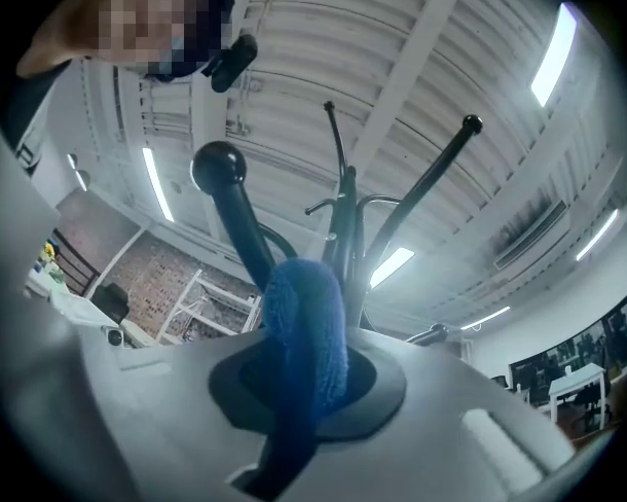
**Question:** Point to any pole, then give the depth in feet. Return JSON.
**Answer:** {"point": [346, 223], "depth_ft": 0.6}

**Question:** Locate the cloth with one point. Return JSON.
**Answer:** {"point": [305, 326]}

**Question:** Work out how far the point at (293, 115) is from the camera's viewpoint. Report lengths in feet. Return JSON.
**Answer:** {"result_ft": 4.0}

